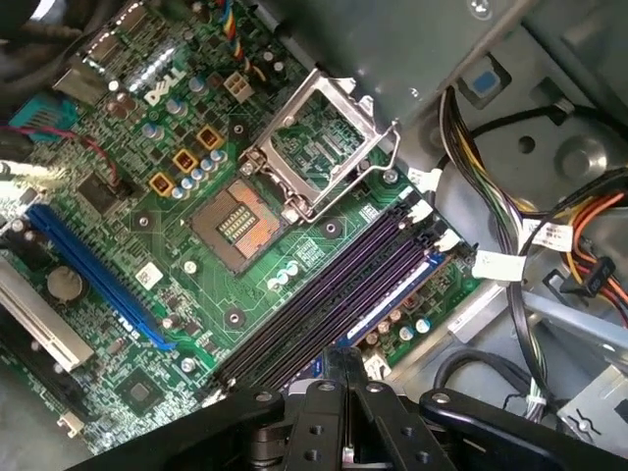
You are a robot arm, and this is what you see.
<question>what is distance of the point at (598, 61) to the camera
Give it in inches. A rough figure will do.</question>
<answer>~8 in</answer>
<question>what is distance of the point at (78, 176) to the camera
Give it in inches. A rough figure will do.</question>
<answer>~9 in</answer>
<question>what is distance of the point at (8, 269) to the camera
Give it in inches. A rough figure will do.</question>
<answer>~9 in</answer>
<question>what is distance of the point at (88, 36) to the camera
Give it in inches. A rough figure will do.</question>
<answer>~7 in</answer>
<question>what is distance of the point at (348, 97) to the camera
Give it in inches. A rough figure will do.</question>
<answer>~7 in</answer>
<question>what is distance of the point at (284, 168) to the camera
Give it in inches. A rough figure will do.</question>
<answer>~8 in</answer>
